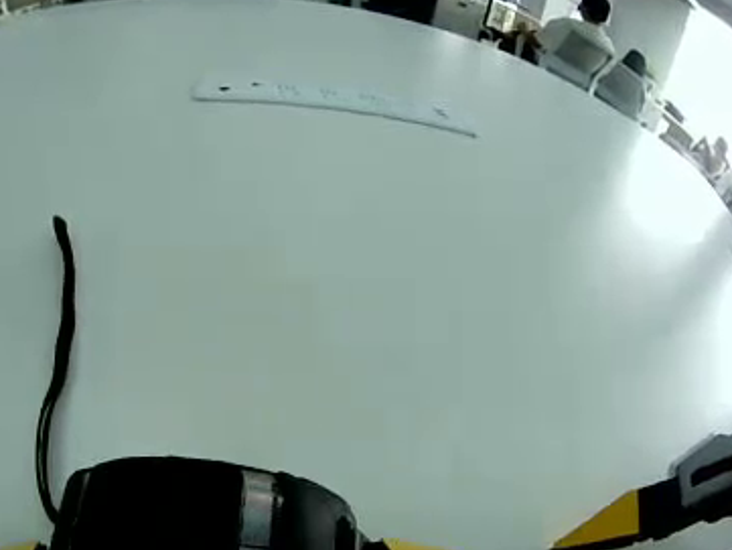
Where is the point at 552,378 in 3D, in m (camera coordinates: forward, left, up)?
(0.239, -0.117, -0.055)

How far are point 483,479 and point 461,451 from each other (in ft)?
0.06

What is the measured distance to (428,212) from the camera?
30.7cm

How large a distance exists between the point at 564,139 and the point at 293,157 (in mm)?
421

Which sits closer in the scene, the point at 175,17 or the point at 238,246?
the point at 238,246

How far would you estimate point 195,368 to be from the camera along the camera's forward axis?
178 mm

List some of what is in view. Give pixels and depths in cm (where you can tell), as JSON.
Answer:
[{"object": "thin black cord", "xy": [63, 333]}, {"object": "black tape measure case", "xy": [203, 524], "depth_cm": 6.9}]

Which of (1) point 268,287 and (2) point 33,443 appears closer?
(2) point 33,443

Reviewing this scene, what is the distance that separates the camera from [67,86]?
0.34m

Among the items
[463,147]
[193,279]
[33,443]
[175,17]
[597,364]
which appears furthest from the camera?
[175,17]

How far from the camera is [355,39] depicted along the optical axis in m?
0.58

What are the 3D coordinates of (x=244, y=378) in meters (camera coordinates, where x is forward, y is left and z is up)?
(0.182, 0.054, -0.046)

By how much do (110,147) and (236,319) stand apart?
0.19m

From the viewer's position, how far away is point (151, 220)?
0.760ft

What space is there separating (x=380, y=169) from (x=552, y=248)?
15.2cm

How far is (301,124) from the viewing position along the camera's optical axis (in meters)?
0.35

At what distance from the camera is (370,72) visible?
1.588ft

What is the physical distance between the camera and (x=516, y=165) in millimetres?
413
